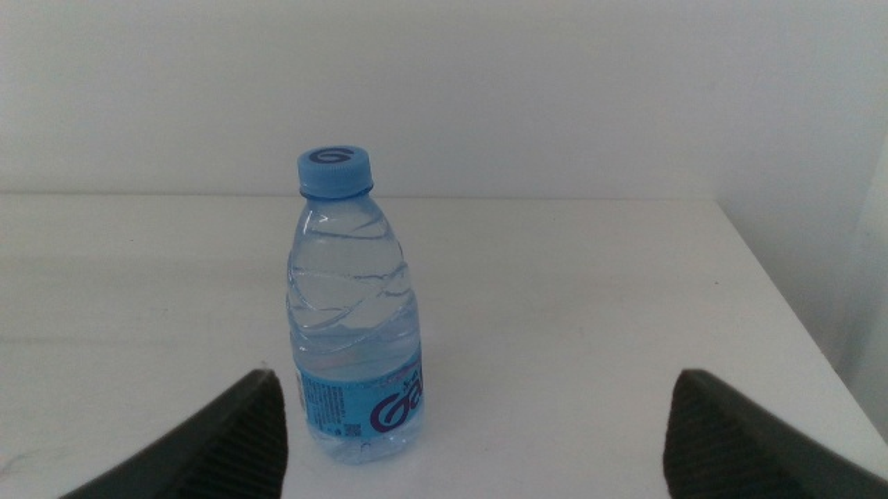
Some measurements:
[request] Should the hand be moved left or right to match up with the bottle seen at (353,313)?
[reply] left
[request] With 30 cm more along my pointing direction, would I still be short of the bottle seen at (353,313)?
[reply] no
